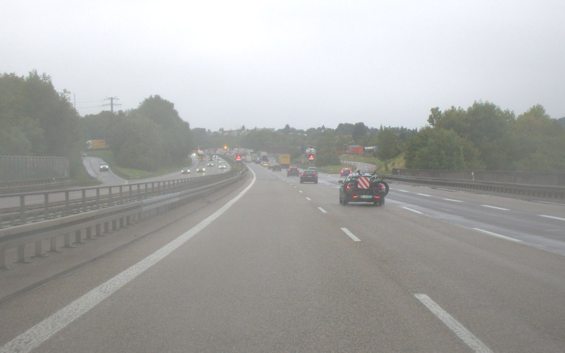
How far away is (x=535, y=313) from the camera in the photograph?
13.3 m

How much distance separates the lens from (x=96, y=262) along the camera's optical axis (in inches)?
798

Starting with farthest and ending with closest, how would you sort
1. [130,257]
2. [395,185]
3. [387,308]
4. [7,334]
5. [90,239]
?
[395,185] → [90,239] → [130,257] → [387,308] → [7,334]

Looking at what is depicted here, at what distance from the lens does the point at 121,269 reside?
767 inches

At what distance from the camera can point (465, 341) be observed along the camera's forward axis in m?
11.3

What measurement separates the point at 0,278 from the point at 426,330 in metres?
7.11

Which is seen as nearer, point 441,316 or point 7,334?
point 7,334

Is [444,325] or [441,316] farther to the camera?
[441,316]

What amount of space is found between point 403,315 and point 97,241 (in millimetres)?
13185

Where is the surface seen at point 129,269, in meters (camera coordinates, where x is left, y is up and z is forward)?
(2.47, -1.50, 19.51)

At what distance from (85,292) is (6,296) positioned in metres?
1.61

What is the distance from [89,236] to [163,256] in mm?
2340

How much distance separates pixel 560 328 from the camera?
12.2 meters

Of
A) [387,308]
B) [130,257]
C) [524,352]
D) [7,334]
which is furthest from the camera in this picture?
[130,257]

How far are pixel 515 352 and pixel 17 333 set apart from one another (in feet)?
15.7

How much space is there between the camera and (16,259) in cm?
1755

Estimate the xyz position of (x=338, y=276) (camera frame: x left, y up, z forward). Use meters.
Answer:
(-0.85, -1.51, 18.26)

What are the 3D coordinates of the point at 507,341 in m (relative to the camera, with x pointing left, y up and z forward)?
(-2.12, -1.55, 11.33)

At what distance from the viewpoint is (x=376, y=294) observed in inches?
611

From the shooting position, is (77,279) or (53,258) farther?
(53,258)

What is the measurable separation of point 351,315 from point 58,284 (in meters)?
4.77

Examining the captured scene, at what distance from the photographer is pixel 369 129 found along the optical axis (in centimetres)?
5039

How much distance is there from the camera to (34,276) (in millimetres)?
17293
